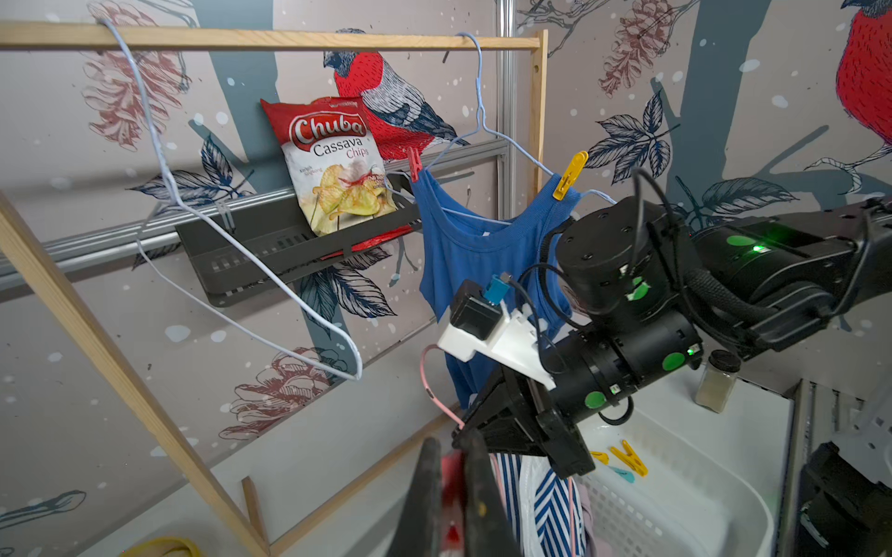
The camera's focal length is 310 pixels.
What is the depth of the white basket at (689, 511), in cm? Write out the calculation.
Physical size ~ 22.3 cm
Opposite edges: (582, 482), (746, 482)
Size in pixels = 746 - 582 = 164 px
Depth = focal length * physical size / size in pixels = 310 * 22.3 / 164 = 42.2 cm
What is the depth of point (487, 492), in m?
0.070
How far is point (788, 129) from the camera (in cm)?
53.1
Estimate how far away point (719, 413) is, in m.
0.584
